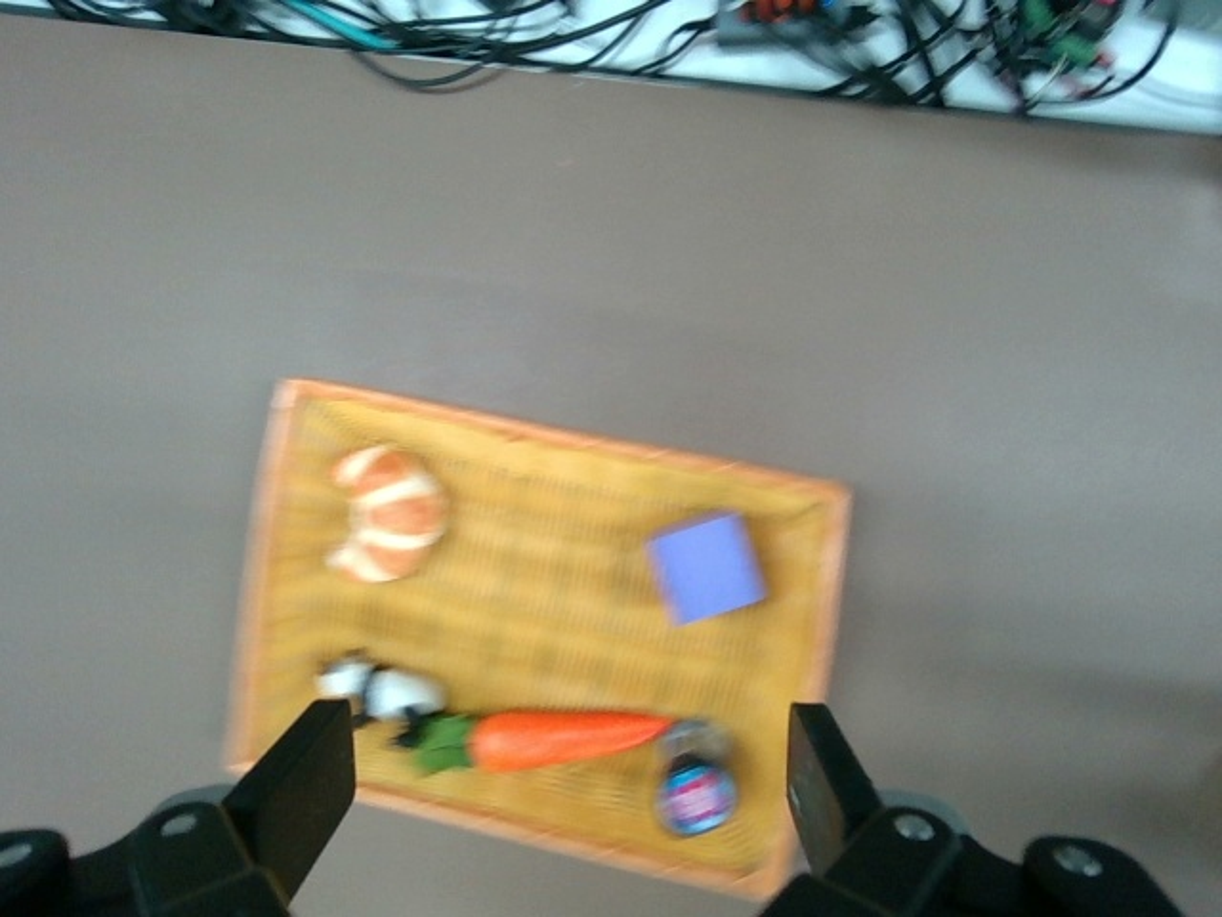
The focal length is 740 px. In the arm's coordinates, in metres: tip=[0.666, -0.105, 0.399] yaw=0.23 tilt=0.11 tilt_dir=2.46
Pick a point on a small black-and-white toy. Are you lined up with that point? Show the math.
Small black-and-white toy: pixel (377, 684)
Spot straight below the gripper: (641, 548)
Error right in the picture ~ -0.196 m
Error up in the picture ~ -0.097 m
Picture right, in the arm's axes = (cos(yaw), sin(yaw)) = (cos(0.23), sin(0.23)) = (0.974, 0.228)
Picture up, in the arm's axes = (-sin(yaw), cos(yaw)) = (-0.228, 0.974)
Move = error right * picture right + error up * picture up = -0.196 * (0.974, 0.228) + (-0.097) * (-0.228, 0.974) = (-0.169, -0.139) m
Goal = tip + move = (0.666, -0.105) + (-0.169, -0.139) = (0.497, -0.244) m
Length of the move = sqrt((-0.169)**2 + (-0.139)**2) = 0.219 m
Lined up (within 0.02 m)? 0.219 >= 0.02, so no
